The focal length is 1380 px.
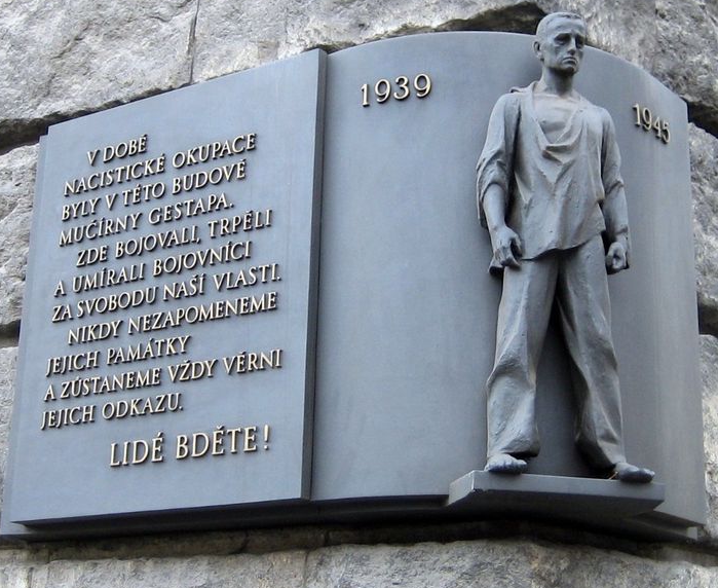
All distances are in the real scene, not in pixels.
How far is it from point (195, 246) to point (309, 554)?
110cm

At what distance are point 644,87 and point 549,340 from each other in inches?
41.5

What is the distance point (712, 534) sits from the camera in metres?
4.57

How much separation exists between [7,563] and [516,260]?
216cm

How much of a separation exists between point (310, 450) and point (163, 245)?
98cm

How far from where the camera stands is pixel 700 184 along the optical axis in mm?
5054

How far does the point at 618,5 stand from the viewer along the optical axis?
4.94 m

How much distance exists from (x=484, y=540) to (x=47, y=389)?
169cm

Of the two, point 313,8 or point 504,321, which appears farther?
point 313,8

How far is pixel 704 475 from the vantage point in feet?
14.6

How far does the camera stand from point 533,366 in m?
3.96

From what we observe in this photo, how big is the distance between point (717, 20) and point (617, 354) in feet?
6.19

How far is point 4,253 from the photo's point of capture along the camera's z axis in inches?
207

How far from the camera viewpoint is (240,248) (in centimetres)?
448

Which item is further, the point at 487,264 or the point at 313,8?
the point at 313,8

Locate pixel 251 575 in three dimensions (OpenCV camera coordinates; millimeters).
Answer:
(-334, 869, 4281)

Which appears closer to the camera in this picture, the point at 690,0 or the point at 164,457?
the point at 164,457

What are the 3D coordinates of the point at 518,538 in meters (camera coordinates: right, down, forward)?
(0.45, 0.70, 3.95)

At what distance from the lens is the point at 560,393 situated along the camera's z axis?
4037 mm

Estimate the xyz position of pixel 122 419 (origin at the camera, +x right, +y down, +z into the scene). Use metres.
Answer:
(-0.78, 0.41, 4.55)

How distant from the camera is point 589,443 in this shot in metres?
3.94
